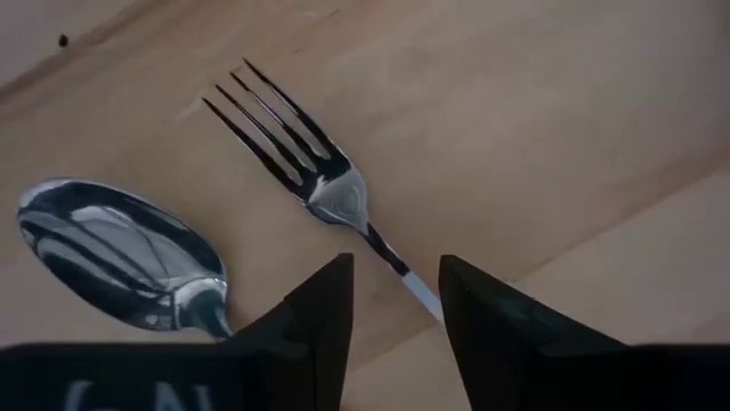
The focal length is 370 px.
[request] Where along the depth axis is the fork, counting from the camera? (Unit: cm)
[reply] 12.0 cm
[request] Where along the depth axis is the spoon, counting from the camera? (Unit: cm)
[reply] 11.5 cm
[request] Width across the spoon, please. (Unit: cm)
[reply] 3.8 cm
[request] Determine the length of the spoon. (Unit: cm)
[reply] 6.9 cm
